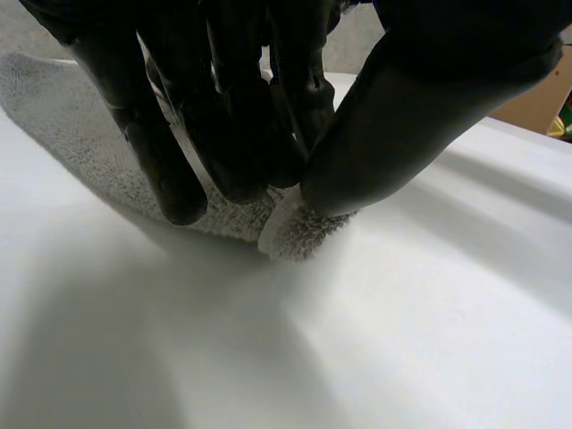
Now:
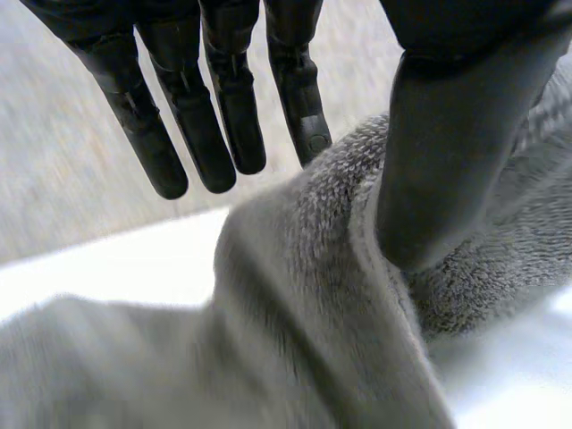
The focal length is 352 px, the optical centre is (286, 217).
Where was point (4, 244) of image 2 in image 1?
out of view
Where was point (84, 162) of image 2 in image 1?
out of view
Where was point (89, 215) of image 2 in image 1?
out of view
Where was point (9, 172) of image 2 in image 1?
out of view
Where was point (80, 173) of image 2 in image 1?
out of view
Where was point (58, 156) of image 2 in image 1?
out of view
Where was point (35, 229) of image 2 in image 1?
out of view
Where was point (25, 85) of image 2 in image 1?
out of view
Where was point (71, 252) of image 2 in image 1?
out of view
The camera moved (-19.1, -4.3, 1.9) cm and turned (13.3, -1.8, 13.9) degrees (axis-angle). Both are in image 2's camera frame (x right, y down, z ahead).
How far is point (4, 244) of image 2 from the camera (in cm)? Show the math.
Match in image 1: out of view, so can't triangulate
Estimated depth ≈ 50.1 cm
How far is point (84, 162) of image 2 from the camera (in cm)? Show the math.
Match in image 1: out of view, so can't triangulate
Estimated depth ≈ 54.0 cm
